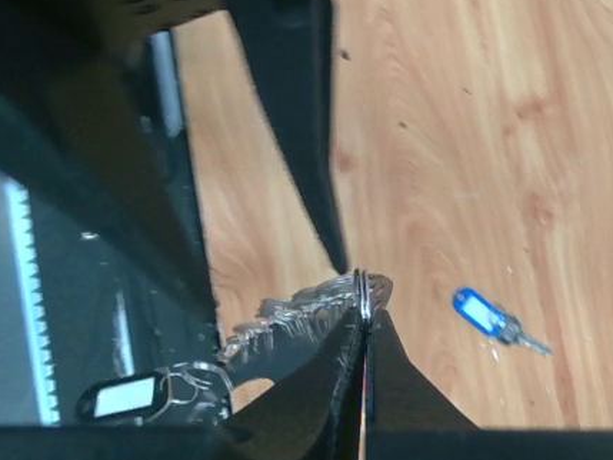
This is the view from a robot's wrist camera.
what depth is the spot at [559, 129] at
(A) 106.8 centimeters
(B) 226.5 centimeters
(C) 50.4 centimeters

C

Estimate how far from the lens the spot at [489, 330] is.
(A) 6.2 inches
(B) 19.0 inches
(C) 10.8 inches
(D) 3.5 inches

B

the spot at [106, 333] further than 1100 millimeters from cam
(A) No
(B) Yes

A

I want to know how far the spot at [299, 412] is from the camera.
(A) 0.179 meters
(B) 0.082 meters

B

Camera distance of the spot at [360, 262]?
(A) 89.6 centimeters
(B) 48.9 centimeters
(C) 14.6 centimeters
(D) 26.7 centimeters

B

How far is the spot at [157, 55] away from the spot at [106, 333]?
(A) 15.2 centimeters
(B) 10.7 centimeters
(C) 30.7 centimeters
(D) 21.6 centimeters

D

